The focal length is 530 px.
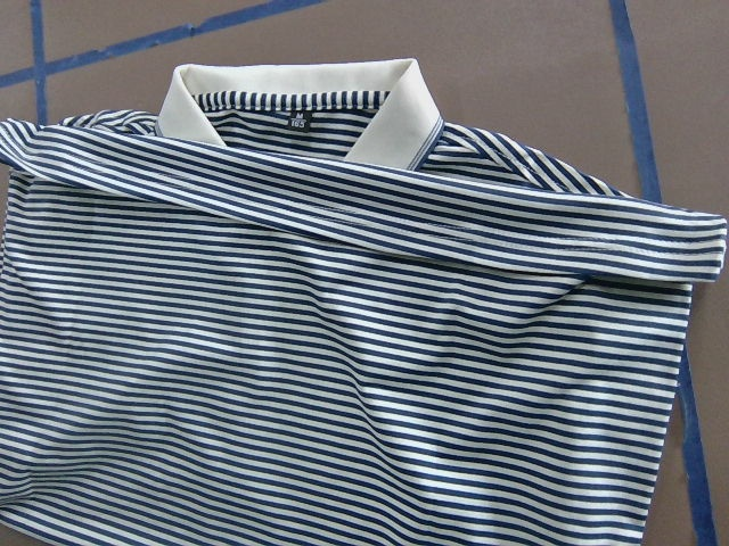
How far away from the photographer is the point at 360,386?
30.7 centimetres

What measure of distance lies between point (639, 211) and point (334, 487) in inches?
9.00

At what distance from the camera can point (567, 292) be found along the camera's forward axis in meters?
0.284

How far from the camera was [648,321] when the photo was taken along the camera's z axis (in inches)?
10.96

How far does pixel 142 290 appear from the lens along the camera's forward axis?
34.2cm

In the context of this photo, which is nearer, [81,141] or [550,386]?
[550,386]

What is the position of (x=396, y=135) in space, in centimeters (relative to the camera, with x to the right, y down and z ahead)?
(1.8, -7.8, 30.4)

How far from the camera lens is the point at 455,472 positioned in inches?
11.56

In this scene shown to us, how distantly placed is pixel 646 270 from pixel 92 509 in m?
0.372

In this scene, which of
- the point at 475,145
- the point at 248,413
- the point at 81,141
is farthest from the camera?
the point at 81,141

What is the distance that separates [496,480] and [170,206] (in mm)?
256

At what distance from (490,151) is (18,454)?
0.359 m

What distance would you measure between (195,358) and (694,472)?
0.942 ft

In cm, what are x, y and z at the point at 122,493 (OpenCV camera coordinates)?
(-15.9, 14.6, 34.4)

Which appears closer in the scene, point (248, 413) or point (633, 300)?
point (633, 300)

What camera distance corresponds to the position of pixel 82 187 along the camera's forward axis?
1.130 feet

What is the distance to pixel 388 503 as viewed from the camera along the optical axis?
11.79 inches

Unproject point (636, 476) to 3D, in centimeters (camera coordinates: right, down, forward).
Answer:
(14.2, 10.8, 27.6)

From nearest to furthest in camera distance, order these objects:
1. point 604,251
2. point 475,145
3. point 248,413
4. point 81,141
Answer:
point 604,251 → point 475,145 → point 248,413 → point 81,141

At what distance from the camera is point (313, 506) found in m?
0.310

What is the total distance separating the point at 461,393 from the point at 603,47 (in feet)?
0.697

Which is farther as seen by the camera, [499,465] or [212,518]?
[212,518]

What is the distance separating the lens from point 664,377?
276mm
